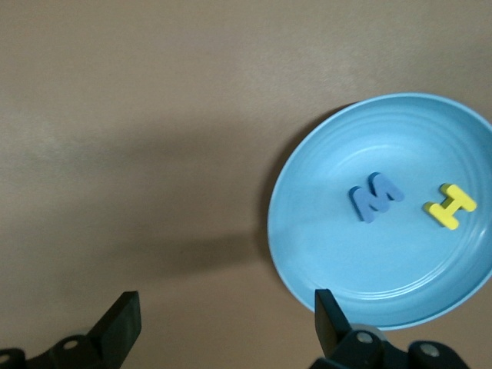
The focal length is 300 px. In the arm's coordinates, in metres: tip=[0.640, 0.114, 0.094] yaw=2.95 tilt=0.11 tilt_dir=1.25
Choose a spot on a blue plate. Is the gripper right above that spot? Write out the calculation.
Blue plate: at (397, 270)
Where the gripper would land: (235, 229)
Gap right in the picture: about 0.144 m
Gap up in the picture: about -0.040 m
Picture right, in the arm's axes = (cos(yaw), sin(yaw)) = (cos(2.95), sin(2.95)) = (-0.982, 0.190)
Picture up, in the arm's axes = (-sin(yaw), cos(yaw)) = (-0.190, -0.982)
Move = gap right * picture right + gap up * picture up = 0.144 * (-0.982, 0.190) + (-0.040) * (-0.190, -0.982) = (-0.134, 0.067) m
Target = tip + move = (0.640, 0.114) + (-0.134, 0.067) = (0.506, 0.181) m
Length of the move = sqrt((-0.134)^2 + 0.067^2) = 0.150 m
Lined up (within 0.02 m)? 0.150 >= 0.02, so no
